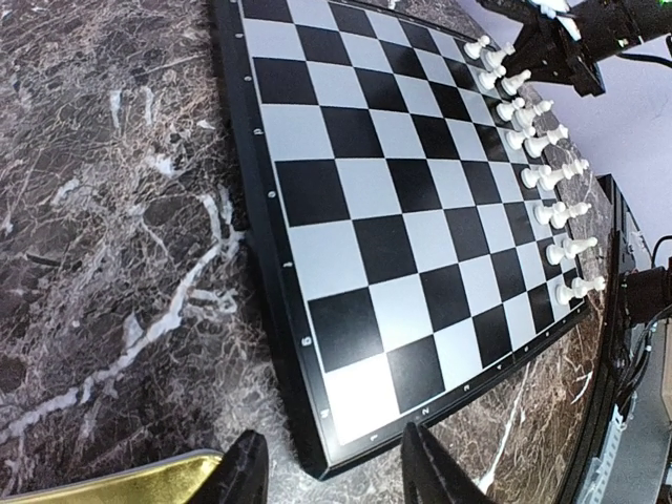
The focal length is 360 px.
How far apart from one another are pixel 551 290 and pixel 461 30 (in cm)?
27.4

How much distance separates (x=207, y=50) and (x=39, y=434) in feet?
0.68

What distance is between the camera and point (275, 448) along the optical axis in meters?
0.14

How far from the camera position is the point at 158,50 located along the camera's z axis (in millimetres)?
160

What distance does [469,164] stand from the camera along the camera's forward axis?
22.2cm

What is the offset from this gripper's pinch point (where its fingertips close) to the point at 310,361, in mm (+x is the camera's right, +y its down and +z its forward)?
(-9, -10, 49)

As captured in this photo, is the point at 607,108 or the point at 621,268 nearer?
the point at 621,268

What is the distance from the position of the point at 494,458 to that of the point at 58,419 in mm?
247

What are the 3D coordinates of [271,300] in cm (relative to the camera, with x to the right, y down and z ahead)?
(-2.3, 2.0, 14.7)

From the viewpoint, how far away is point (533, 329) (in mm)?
215

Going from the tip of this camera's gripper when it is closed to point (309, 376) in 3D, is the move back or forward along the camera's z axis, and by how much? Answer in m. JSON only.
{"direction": "forward", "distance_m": 0.047}

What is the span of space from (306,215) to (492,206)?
137 millimetres

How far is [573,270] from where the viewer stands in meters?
0.26

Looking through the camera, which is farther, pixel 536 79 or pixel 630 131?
pixel 630 131

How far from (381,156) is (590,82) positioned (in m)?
0.23

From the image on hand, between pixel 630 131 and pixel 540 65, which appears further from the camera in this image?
pixel 630 131

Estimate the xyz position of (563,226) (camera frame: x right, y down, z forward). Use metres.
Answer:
(0.209, -0.024, 0.271)

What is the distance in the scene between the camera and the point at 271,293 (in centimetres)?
14.7

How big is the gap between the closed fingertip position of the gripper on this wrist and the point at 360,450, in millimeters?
58

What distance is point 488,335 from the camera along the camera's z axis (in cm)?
19.1

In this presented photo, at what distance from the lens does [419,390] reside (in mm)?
160

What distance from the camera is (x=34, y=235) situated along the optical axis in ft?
0.38

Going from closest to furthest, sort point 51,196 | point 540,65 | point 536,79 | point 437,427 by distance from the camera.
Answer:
point 51,196
point 437,427
point 540,65
point 536,79

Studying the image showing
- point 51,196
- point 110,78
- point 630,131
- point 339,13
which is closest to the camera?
point 51,196

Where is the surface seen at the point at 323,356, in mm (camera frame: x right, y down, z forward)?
(-1, 42, 144)

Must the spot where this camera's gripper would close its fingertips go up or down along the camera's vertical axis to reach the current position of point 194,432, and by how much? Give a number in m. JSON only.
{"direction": "down", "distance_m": 0.020}

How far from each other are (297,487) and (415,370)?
0.258 feet
